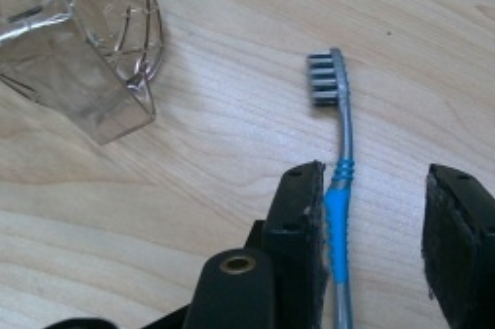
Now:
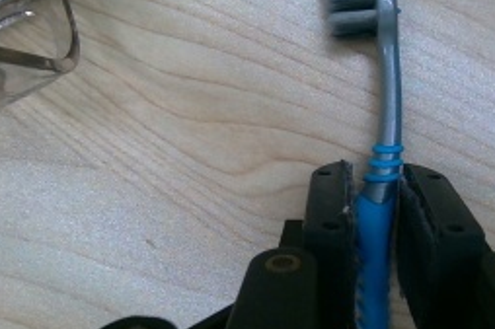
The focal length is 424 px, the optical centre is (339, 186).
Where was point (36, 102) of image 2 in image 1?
[120, 148]
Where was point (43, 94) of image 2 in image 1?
[125, 144]
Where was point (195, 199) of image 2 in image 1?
[215, 201]
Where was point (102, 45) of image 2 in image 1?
[162, 117]
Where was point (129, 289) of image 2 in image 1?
[169, 259]
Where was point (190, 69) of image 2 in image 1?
[214, 128]
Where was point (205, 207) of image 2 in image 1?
[221, 205]
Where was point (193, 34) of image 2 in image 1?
[217, 110]
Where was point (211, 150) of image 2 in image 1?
[226, 172]
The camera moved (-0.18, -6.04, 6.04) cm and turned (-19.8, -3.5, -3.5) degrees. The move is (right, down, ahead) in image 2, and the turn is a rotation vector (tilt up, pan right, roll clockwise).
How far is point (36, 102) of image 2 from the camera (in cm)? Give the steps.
Match in image 1: (120, 148)
Lens distortion: small
Without the rotation = (120, 148) rotated by (19.8, 3.5, 3.5) degrees = (139, -21)
Parallax in y = -21 - 102 = -123 px
Pixels from centre = -21 - 186 = -207 px
Depth = (focal length · move down - pixels from centre · move ahead) / parallax = (424 · (-6.04) - (-207) · 6.04) / (-123) = (-2560.96 - (-1250.28)) / (-123) = -1310.68 / (-123) = 10.7 cm
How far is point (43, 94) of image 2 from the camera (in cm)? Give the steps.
Match in image 1: (125, 144)
Lens distortion: small
Without the rotation = (125, 144) rotated by (19.8, 3.5, 3.5) degrees = (144, -26)
Parallax in y = -26 - 94 = -120 px
Pixels from centre = -26 - 186 = -212 px
Depth = (focal length · move down - pixels from centre · move ahead) / parallax = (424 · (-6.04) - (-212) · 6.04) / (-120) = (-2560.96 - (-1280.48)) / (-120) = -1280.48 / (-120) = 10.7 cm
